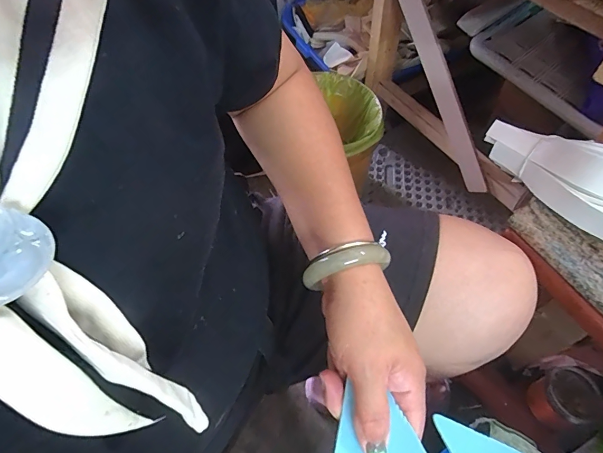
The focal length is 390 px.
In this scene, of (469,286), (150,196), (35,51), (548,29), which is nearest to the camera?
(35,51)

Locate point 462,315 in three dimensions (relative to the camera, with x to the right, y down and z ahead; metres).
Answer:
(0.166, 0.089, 0.387)

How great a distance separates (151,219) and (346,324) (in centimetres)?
15.4

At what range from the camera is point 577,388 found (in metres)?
0.63

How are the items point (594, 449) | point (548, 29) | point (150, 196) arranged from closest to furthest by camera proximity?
point (150, 196) → point (594, 449) → point (548, 29)

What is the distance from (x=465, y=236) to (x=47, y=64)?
390mm

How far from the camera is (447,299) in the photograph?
1.282 feet

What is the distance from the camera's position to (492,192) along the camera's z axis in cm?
83.3

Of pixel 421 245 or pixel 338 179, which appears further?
pixel 421 245

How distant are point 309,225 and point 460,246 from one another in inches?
7.28

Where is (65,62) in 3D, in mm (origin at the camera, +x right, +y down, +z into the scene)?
(-85, -60, 144)

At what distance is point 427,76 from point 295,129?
60.8 cm

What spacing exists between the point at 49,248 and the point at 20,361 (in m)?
0.04

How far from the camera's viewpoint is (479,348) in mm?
407

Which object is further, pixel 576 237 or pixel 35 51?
pixel 576 237

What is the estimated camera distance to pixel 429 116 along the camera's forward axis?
0.91 m

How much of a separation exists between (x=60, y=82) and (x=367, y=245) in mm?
213

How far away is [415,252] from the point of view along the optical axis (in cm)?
39.2

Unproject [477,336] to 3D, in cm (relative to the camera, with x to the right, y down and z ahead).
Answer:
(18.3, 11.2, 39.2)

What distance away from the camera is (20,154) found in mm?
145

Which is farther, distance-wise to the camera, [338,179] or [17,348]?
[338,179]

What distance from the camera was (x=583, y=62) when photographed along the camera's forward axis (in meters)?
0.84

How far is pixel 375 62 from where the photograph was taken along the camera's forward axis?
974mm
